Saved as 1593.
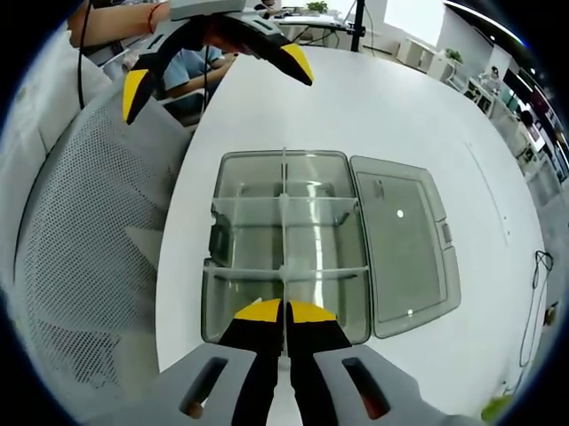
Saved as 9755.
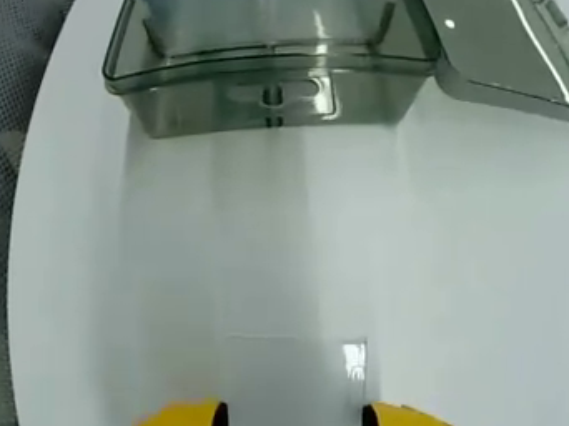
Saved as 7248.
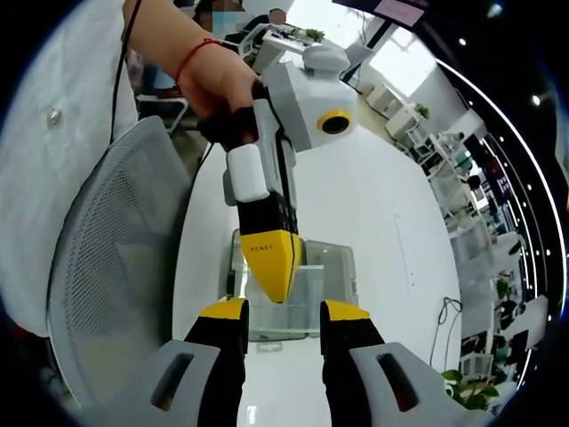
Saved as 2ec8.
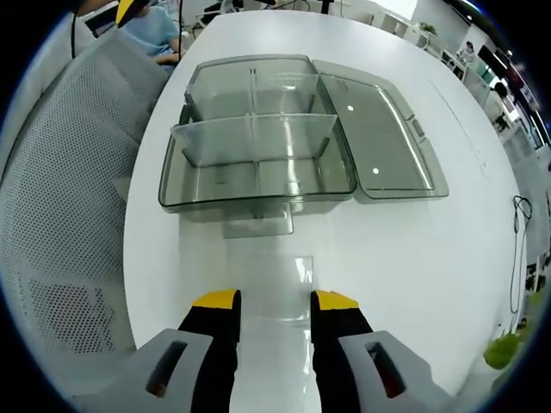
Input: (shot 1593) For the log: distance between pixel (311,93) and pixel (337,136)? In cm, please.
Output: They're about 12.8 cm apart.
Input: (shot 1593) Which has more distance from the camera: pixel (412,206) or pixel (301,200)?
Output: Pixel (412,206) sits farther back.
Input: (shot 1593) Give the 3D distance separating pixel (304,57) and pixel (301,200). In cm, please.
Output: It comes to 13.2 cm.
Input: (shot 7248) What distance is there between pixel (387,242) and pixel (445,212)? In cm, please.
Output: They're about 185.0 cm apart.
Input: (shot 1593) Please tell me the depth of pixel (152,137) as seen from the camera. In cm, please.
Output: It's 19.0 cm away.
